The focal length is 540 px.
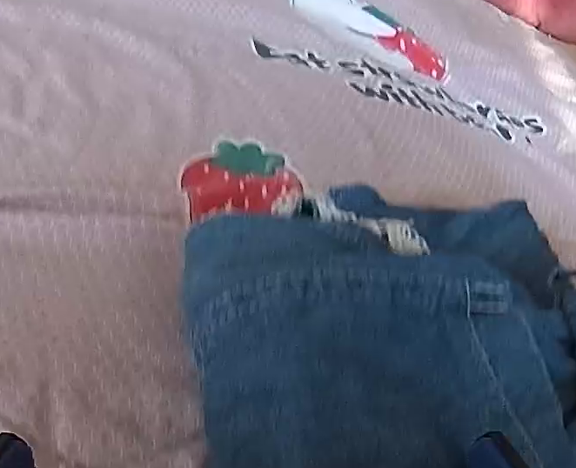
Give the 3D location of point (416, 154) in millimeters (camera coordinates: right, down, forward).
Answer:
(77, -48, 312)

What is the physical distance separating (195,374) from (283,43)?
26.7cm

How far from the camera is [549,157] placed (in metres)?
0.401

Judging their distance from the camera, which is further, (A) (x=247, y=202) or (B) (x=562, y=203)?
(B) (x=562, y=203)

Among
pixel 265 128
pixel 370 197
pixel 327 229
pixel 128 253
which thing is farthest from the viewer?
pixel 265 128

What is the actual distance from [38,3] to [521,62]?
0.489 metres

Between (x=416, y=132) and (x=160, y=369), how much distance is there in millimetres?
235

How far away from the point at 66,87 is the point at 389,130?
0.186 metres

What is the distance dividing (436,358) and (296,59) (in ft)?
0.875

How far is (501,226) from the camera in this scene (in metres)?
0.224

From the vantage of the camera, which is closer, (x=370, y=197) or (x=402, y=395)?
(x=402, y=395)

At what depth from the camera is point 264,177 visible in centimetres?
25.0

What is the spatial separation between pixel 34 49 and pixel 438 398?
0.267 meters

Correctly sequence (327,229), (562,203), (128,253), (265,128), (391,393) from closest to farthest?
(391,393) → (327,229) → (128,253) → (265,128) → (562,203)

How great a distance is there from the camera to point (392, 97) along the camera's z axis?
355 mm

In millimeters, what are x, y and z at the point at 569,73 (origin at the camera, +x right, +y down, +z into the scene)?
(355, -210, 591)

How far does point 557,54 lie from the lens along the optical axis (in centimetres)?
65.7

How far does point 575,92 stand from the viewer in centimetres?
55.3

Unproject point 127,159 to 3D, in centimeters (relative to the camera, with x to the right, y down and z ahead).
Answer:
(-7.0, -3.4, 22.9)

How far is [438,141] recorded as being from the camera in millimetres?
334

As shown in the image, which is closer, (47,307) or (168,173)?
(47,307)

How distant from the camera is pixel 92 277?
0.176m

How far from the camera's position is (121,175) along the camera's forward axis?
0.221 meters
